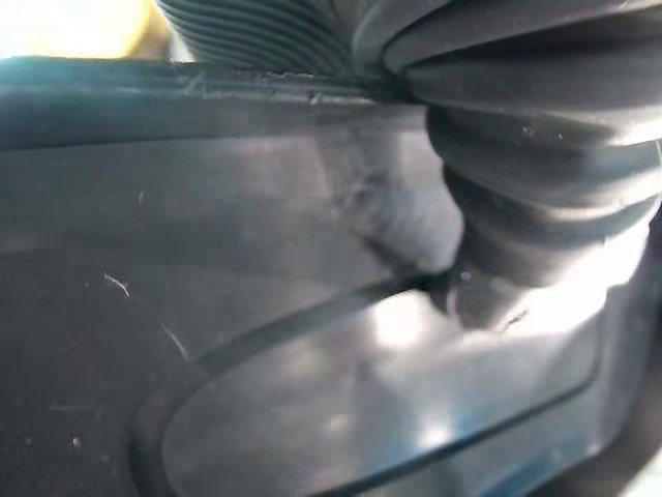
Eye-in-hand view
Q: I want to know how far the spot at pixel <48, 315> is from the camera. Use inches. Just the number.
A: 2.6
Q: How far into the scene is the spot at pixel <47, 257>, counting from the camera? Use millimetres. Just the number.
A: 64
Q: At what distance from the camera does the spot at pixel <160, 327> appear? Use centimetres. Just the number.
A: 7.7
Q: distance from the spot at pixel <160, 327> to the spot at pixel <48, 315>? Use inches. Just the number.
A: 0.8
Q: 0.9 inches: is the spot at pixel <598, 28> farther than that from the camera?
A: Yep.
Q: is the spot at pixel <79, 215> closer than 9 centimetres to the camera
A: Yep.
